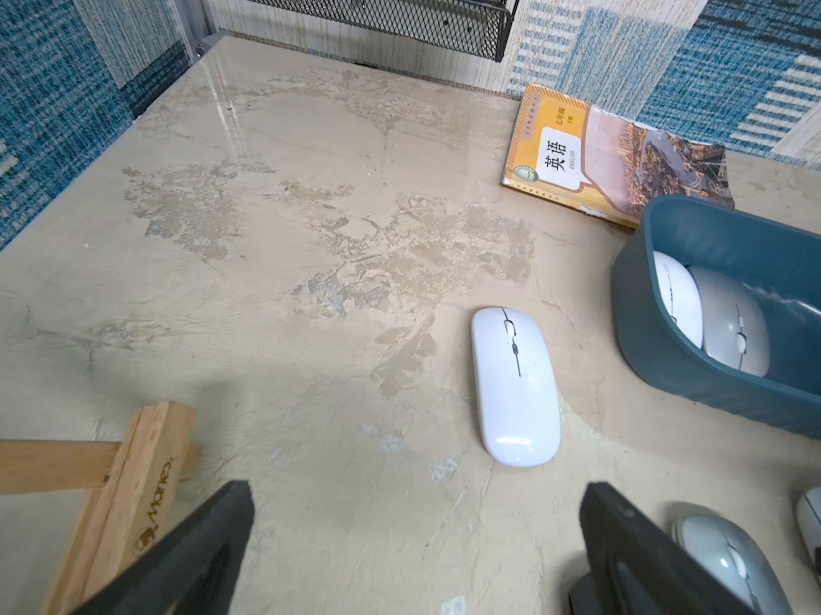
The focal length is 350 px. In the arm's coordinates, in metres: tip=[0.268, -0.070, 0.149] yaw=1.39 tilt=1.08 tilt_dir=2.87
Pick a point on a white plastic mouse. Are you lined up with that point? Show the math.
White plastic mouse: pixel (676, 285)
Going straight down, the gripper lands at: (385, 530)
Gap right in the picture ≈ 0.233 m
Gap up in the picture ≈ 0.161 m
Picture right, in the arm's axes = (cos(yaw), sin(yaw)) = (cos(1.39), sin(1.39)) = (0.180, 0.984)
Picture up, in the arm's axes = (-sin(yaw), cos(yaw)) = (-0.984, 0.180)
Move = gap right × picture right + gap up × picture up = 0.233 × (0.180, 0.984) + 0.161 × (-0.984, 0.180) = (-0.116, 0.258) m
Goal = tip + move = (0.268, -0.070) + (-0.116, 0.258) = (0.152, 0.188) m
Distance to move = √((-0.116)² + 0.258²) = 0.283 m
Lined up (within 0.02 m)? 0.283 ≥ 0.02, so no
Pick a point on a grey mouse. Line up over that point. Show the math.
Grey mouse: pixel (735, 332)
Going straight down, the gripper lands at: (385, 530)
Gap right in the picture ≈ 0.277 m
Gap up in the picture ≈ 0.128 m
Picture right, in the arm's axes = (cos(yaw), sin(yaw)) = (cos(1.39), sin(1.39)) = (0.180, 0.984)
Picture up, in the arm's axes = (-sin(yaw), cos(yaw)) = (-0.984, 0.180)
Move = gap right × picture right + gap up × picture up = 0.277 × (0.180, 0.984) + 0.128 × (-0.984, 0.180) = (-0.076, 0.296) m
Goal = tip + move = (0.268, -0.070) + (-0.076, 0.296) = (0.192, 0.226) m
Distance to move = √((-0.076)² + 0.296²) = 0.306 m
Already lined up (within 0.02 m)? 0.306 ≥ 0.02, so no
